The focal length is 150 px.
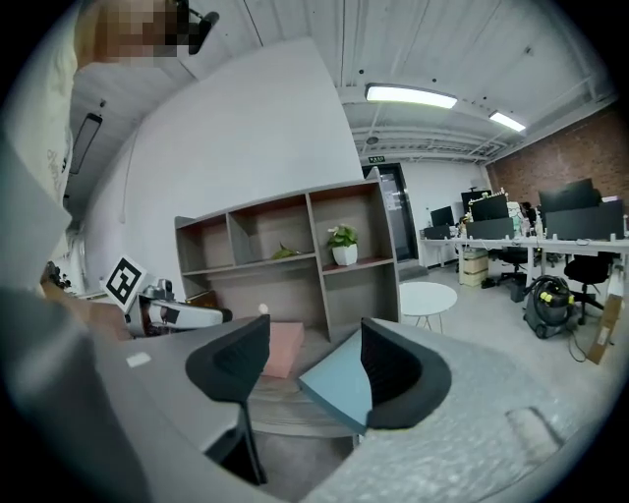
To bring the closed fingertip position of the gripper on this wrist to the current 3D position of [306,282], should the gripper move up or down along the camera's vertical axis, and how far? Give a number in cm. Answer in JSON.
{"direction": "down", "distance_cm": 10.5}

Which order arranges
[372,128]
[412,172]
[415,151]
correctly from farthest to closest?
1. [412,172]
2. [415,151]
3. [372,128]

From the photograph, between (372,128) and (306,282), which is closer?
(306,282)

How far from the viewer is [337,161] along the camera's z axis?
0.591 metres

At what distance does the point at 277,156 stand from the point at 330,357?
2.579ft

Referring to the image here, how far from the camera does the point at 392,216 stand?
3.143m

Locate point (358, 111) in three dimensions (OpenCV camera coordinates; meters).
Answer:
(0.625, -1.879, 1.604)

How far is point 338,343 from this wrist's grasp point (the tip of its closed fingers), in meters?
0.488

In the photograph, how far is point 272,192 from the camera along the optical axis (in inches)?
24.21

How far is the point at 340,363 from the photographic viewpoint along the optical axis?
1.035 ft

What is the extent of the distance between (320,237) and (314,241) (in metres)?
0.135

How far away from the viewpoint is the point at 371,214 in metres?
0.571

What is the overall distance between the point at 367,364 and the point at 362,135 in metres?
2.789

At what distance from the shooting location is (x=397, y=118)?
1696 millimetres

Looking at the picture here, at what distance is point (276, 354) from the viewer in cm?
38.3

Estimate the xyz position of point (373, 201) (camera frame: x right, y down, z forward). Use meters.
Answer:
(0.231, -0.167, 0.532)

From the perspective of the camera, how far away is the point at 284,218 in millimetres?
612

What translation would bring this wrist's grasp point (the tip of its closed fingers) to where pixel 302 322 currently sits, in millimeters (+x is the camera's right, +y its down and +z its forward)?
(-40, 267, 462)

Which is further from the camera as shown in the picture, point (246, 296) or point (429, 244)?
point (429, 244)

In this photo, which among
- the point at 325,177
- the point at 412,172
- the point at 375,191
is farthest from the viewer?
the point at 412,172

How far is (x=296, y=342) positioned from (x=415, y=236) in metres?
3.544

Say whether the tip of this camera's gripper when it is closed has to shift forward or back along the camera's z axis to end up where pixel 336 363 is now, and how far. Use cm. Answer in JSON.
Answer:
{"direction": "forward", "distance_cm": 20.8}

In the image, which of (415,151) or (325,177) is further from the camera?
(415,151)

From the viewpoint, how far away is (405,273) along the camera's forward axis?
2.891 meters

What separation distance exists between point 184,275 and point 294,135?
32.28 inches

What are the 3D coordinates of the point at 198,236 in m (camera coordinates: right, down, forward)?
(-0.586, -0.046, 0.638)

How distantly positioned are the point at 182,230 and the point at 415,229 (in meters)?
3.822
